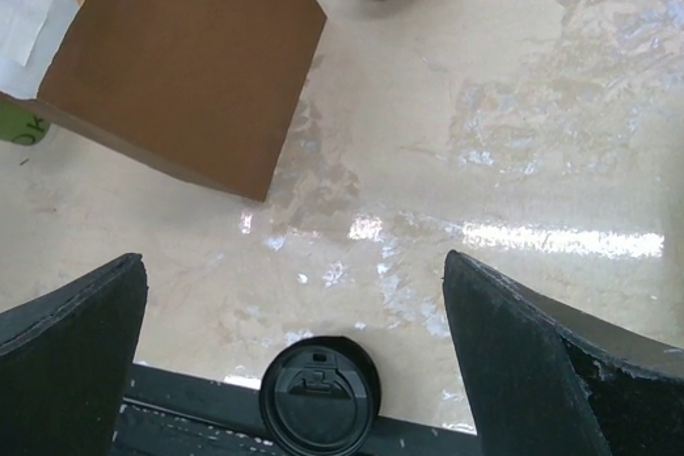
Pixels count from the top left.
Compute the distance along the gripper's forward axis from the finger tips to the bag at x=184, y=38. I need it in cm. Roughly is fine. Leave out the unit.
Answer: 24
Can you confirm the jaws are lined up with the bag at x=184, y=38 to within 5.1cm?
Answer: no
